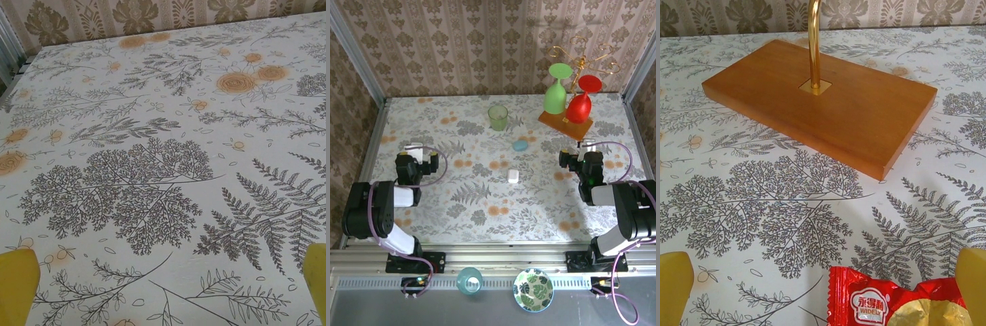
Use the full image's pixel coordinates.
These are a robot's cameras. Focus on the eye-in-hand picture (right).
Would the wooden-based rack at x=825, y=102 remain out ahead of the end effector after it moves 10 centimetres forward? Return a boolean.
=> true
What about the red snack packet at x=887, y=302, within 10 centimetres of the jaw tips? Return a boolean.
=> true
